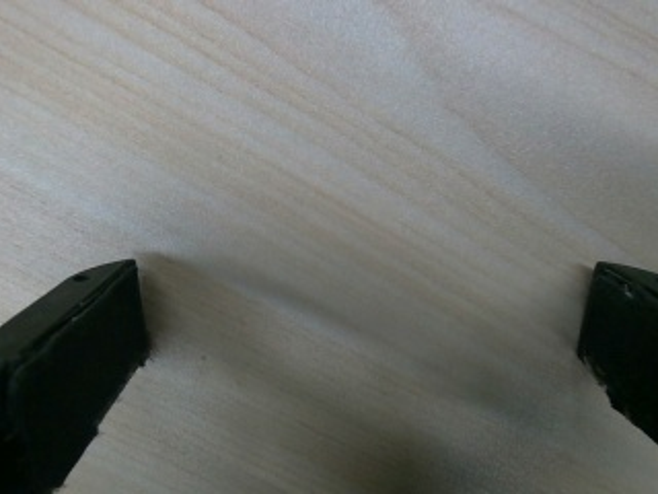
- At what distance from the camera does the spot at pixel (513,167) appear?
a) 9 cm b) 78 cm c) 38 cm d) 19 cm
- a)
- At what distance from the camera does the spot at pixel (5,431) appear?
a) 11 cm b) 5 cm
- b)
- At what distance from the camera does the spot at pixel (192,433) appear?
a) 5 cm b) 10 cm
- b)
- At what distance from the camera does the spot at pixel (42,56) appear?
a) 15 cm b) 25 cm c) 9 cm d) 42 cm
- c)
- At what distance from the camera does the spot at pixel (527,346) appear?
a) 19 cm b) 10 cm c) 5 cm d) 39 cm
- b)
- At what distance from the camera does the spot at pixel (634,33) appear?
a) 9 cm b) 5 cm c) 3 cm d) 2 cm
- a)
